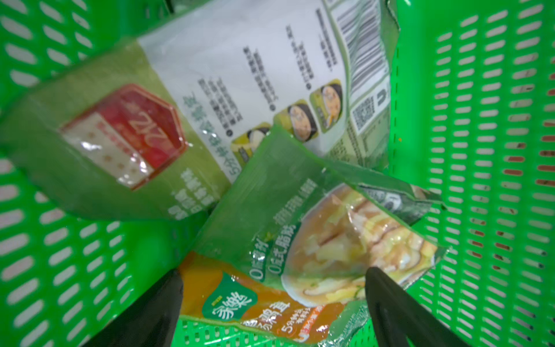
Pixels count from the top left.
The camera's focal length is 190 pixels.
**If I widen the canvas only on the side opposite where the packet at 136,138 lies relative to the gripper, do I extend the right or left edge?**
Right.

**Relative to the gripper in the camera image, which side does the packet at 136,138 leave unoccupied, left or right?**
Right.

